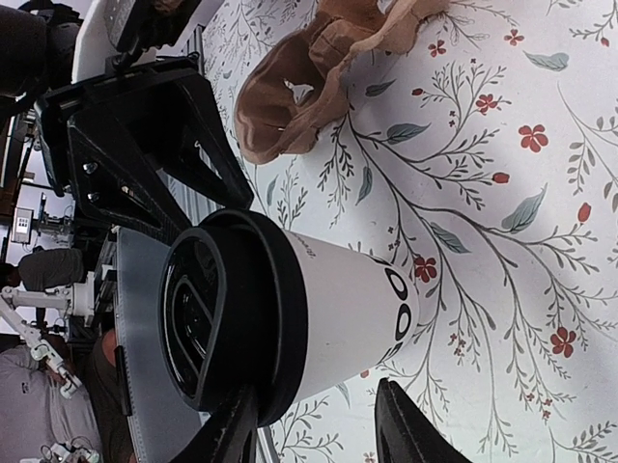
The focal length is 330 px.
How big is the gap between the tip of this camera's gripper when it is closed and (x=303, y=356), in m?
0.015

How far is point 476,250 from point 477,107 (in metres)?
0.083

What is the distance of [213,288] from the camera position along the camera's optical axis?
4.61 inches

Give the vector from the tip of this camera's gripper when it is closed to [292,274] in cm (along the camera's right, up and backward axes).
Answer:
(-0.8, 3.7, -1.6)

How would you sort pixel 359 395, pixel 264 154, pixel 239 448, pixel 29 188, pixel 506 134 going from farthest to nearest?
pixel 29 188 → pixel 264 154 → pixel 359 395 → pixel 506 134 → pixel 239 448

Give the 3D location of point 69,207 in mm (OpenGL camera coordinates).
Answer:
(-2735, 244, -3037)

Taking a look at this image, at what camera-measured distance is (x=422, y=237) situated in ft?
0.606

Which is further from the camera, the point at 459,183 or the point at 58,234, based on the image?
the point at 58,234

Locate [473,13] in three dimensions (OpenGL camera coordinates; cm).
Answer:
(11.0, 14.6, -17.0)

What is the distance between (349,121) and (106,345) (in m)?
0.855

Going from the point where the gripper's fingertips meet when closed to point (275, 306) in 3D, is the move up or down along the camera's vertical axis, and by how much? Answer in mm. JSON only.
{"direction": "up", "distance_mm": 27}

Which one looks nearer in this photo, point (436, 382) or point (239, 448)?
point (239, 448)

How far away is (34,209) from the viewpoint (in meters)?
2.679

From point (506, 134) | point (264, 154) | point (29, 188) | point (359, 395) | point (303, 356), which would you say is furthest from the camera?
point (29, 188)

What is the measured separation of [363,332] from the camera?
0.128 metres

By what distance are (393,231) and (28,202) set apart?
12.932ft

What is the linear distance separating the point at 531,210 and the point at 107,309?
1.002 m

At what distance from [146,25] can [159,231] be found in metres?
0.092

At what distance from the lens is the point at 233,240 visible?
111 mm

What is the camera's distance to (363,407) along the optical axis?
19.3 cm

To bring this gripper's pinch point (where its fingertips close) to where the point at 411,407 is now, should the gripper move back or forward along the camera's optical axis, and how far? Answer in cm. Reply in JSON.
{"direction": "back", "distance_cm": 2.0}

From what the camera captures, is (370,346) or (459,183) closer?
(370,346)

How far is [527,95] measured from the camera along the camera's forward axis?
5.69 inches

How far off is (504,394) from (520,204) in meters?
0.099

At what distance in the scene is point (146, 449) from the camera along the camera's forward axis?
493 millimetres

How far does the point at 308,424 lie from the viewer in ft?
0.731

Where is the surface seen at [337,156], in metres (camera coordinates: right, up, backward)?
(0.020, 0.054, -0.242)
